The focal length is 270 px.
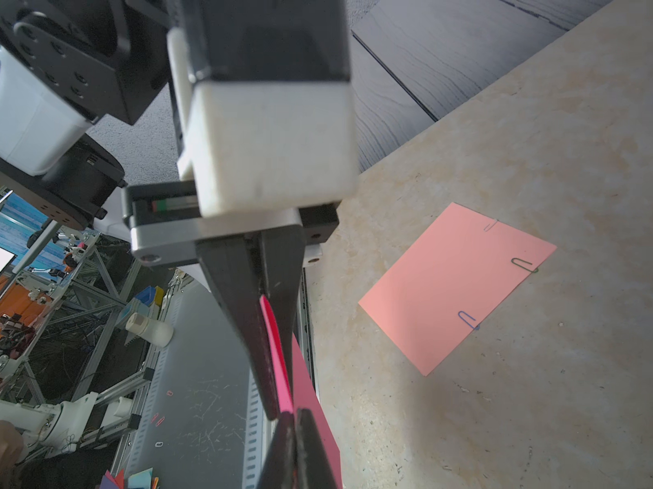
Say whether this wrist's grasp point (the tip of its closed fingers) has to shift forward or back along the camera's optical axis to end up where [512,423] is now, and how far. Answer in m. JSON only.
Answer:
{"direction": "forward", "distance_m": 0.184}

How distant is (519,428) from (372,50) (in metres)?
0.543

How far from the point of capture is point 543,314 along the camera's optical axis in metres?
0.312

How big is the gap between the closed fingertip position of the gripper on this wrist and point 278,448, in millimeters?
22

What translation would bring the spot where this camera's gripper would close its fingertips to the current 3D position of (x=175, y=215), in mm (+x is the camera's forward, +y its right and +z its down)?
(3, -46, -65)

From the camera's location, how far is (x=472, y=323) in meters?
0.342

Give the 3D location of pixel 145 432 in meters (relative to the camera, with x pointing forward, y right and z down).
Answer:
(0.560, -0.409, 0.398)

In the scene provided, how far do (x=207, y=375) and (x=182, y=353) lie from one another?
0.144 m

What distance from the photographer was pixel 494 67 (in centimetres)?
54.4

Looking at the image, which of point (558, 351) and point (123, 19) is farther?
point (558, 351)

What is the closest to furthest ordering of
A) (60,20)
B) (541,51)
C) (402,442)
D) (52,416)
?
(60,20) → (402,442) → (541,51) → (52,416)

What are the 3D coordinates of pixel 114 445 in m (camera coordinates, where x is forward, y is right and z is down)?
(0.615, -0.537, 0.475)

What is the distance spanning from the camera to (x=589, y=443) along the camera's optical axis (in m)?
0.246

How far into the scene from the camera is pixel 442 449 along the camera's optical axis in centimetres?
29.1

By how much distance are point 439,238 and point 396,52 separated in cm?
32.1

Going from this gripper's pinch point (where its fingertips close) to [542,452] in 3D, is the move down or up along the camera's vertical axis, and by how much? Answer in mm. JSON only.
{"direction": "down", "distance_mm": 117}

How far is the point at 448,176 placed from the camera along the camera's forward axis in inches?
18.93

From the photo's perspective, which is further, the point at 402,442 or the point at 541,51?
the point at 541,51

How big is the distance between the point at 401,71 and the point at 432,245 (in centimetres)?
31.2

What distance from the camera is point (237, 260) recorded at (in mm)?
99

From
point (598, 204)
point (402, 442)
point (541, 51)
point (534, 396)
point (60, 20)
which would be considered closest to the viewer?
point (60, 20)

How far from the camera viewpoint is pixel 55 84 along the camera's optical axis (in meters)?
0.157

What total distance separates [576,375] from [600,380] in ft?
0.050

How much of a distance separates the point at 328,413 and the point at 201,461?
0.265 meters

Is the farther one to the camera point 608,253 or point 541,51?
point 541,51

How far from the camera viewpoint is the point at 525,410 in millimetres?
276

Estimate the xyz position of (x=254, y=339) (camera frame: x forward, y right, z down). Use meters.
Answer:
(0.102, -0.028, 0.034)
